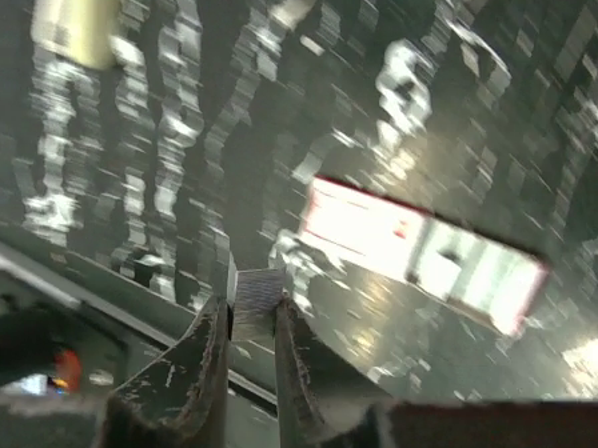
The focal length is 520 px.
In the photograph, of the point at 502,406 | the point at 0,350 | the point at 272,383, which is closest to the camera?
the point at 502,406

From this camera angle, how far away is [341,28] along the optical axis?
0.303 metres

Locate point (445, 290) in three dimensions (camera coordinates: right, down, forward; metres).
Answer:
(0.077, 0.035, 0.281)

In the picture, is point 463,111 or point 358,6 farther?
point 358,6

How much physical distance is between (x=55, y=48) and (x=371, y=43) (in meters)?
0.256

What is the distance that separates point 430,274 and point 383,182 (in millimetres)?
58

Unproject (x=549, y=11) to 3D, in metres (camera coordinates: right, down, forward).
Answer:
(0.115, -0.098, 0.251)

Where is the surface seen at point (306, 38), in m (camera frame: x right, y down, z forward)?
(0.004, -0.110, 0.315)

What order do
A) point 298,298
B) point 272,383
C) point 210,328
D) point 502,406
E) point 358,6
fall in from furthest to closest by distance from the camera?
point 272,383
point 298,298
point 358,6
point 210,328
point 502,406

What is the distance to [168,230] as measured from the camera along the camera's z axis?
0.390 m

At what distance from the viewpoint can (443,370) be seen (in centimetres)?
29.4

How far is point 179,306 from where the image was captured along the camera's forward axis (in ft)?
1.286

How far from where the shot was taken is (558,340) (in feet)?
0.863

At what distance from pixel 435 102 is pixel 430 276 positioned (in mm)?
92

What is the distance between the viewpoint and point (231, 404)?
1.228 ft

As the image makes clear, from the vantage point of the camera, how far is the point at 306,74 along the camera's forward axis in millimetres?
318

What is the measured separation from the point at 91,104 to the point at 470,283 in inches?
12.67

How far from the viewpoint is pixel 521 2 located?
25.7 cm

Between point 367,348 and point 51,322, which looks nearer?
point 367,348

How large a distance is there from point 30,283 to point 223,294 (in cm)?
23.6

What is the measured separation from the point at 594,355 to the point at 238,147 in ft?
0.766

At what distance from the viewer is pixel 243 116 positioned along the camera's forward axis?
344 millimetres
